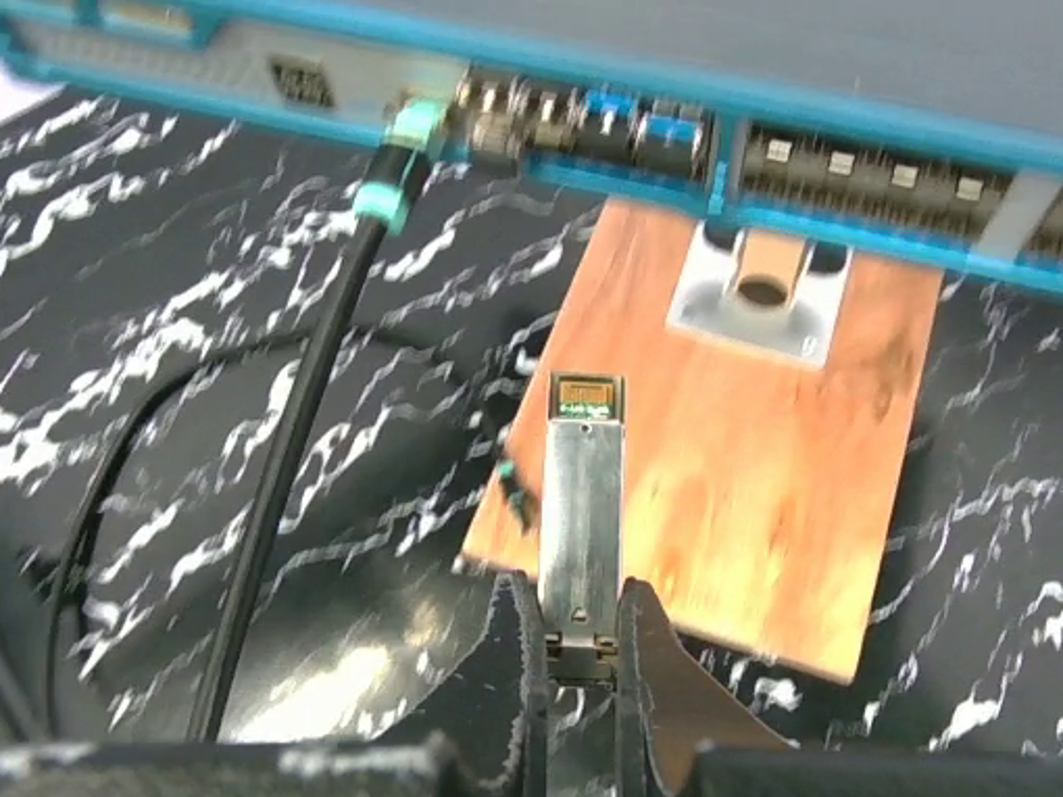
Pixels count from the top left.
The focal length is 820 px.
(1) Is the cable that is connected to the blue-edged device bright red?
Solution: No, the cable connected to the device is black.
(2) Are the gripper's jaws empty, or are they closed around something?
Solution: The jaws are closed around a slim silver-coloured metal module.
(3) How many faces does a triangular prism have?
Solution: A triangular prism has five faces.
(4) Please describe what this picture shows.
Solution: A gripper holds a slim metal module over a black, white-veined surface, near a wooden board and a blue-edged device with a cable plugged into it.
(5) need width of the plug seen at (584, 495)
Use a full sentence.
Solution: The width across the plug seen at (584, 495) works out to 1.3 cm.
